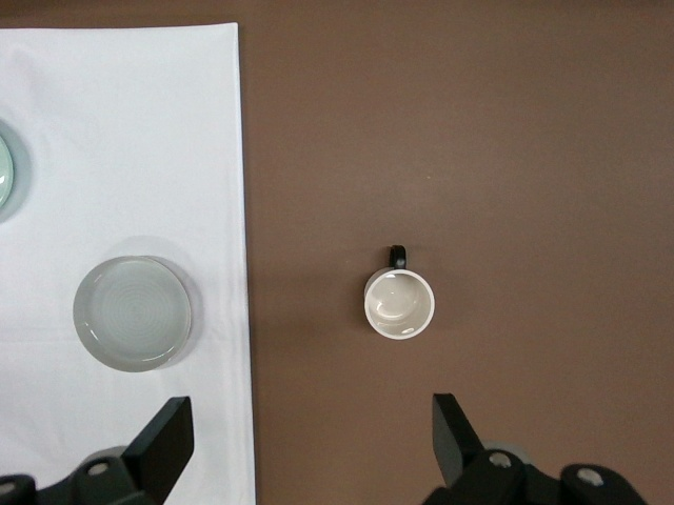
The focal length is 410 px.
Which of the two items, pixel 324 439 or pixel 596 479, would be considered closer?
pixel 596 479

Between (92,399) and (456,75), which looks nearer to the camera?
(456,75)

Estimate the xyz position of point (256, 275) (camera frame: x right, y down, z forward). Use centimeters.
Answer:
(-13.0, 3.3, 63.7)

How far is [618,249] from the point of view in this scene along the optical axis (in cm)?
62.4

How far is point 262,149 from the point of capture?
62.4 cm

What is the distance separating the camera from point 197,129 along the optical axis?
24.50 inches

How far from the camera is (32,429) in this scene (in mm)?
659

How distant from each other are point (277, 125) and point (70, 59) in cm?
33.5

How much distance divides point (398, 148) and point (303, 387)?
40.2 centimetres

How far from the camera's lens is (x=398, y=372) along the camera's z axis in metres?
0.644

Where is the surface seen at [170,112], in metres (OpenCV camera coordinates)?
(-0.260, -0.218, 0.621)

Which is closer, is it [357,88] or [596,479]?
[596,479]

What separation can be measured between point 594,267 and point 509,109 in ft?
0.909

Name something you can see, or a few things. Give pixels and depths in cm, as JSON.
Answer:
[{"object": "white mug", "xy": [399, 303], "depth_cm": 63.2}]

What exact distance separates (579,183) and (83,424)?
2.869ft

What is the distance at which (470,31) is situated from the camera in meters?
0.607

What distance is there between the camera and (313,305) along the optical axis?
2.098 feet

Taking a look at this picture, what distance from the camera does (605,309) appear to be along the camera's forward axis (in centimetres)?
63.0
